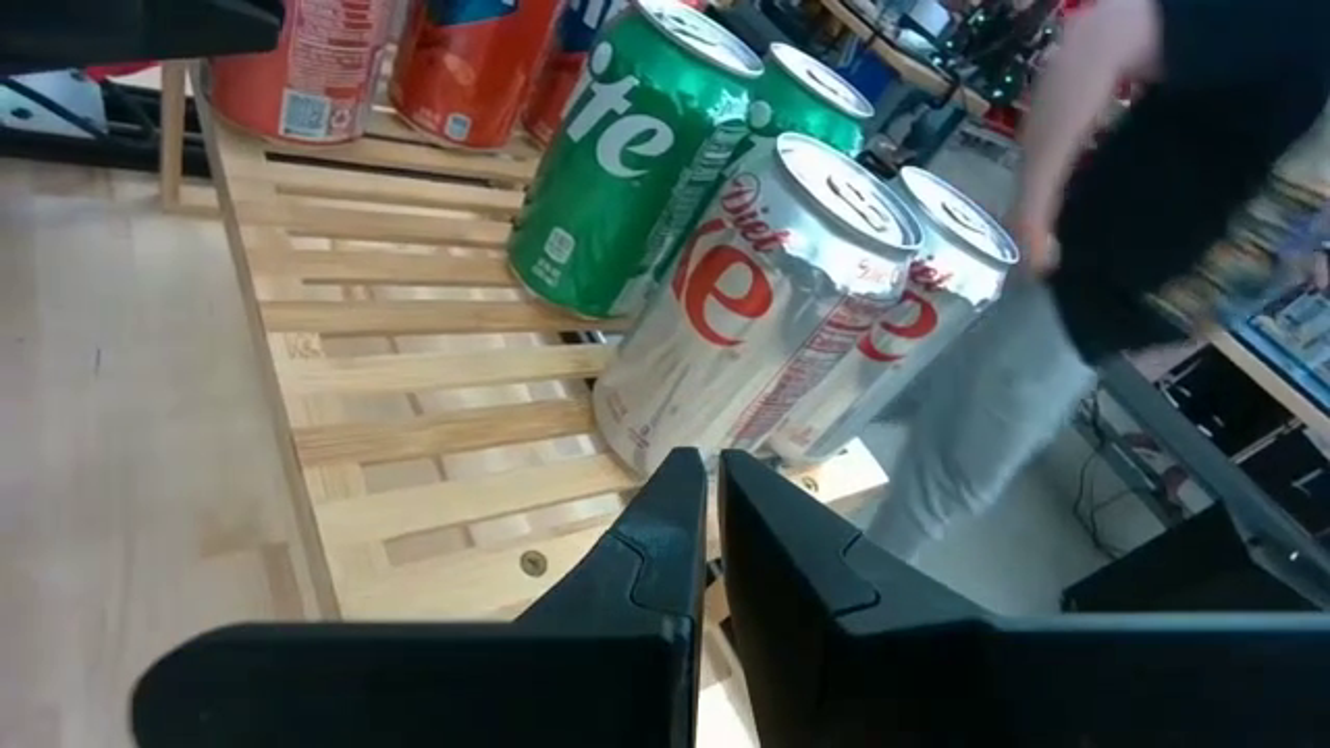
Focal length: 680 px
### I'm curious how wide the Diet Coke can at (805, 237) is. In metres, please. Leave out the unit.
0.061

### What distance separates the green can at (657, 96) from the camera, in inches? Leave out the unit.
9.0

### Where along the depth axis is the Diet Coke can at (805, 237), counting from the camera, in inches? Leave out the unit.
7.3

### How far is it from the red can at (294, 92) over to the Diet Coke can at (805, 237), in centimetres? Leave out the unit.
22.0

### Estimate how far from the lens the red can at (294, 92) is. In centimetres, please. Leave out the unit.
27.1

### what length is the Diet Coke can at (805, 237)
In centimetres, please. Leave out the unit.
12.8

